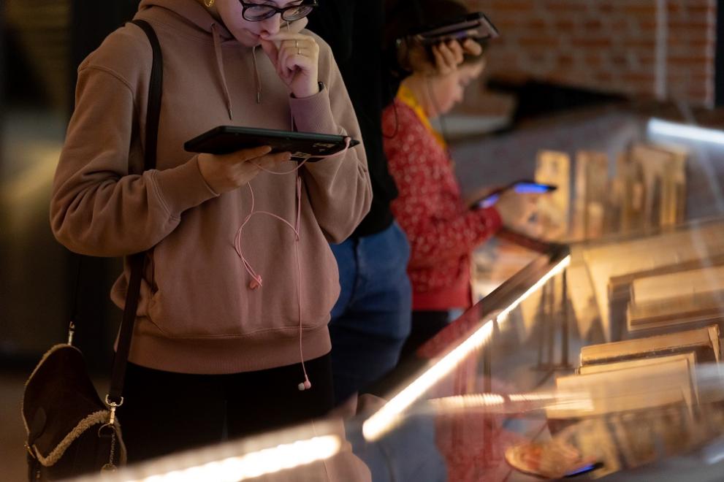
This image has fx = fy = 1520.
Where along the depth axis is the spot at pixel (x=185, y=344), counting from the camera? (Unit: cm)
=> 252.2 cm
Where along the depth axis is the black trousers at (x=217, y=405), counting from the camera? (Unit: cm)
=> 256.6 cm
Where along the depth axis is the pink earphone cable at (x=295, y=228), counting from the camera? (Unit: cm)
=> 253.1 cm
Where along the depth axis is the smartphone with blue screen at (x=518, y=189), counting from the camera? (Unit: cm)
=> 383.4 cm
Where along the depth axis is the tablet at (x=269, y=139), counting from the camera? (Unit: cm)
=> 229.0 cm
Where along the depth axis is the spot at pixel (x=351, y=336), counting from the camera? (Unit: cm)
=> 322.7 cm
